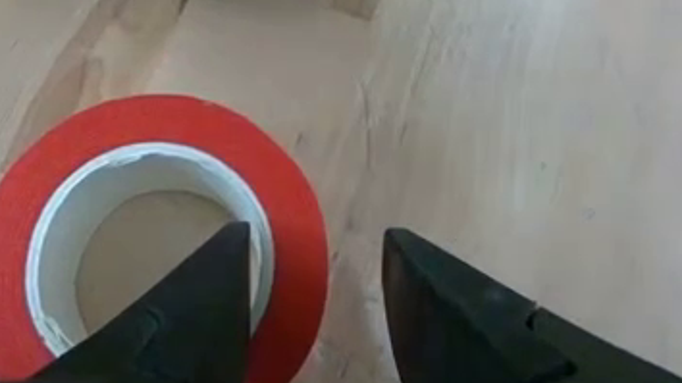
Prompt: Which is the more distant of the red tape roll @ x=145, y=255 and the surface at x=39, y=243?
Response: The red tape roll @ x=145, y=255.

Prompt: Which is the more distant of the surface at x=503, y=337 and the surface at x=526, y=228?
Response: The surface at x=526, y=228.

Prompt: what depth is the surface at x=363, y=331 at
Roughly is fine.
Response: 0.13 m.

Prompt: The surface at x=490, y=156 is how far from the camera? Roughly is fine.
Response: 0.14 m.

